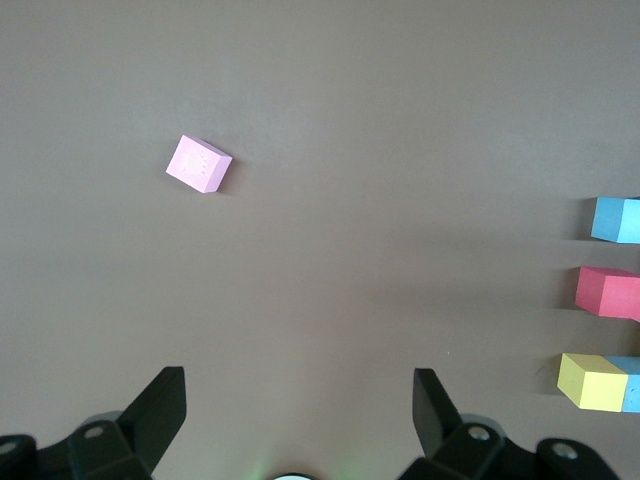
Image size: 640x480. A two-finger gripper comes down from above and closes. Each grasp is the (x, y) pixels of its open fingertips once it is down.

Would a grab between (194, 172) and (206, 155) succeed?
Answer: No

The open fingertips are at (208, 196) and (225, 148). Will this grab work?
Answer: Yes

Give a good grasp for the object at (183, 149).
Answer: [[191, 189], [212, 138]]

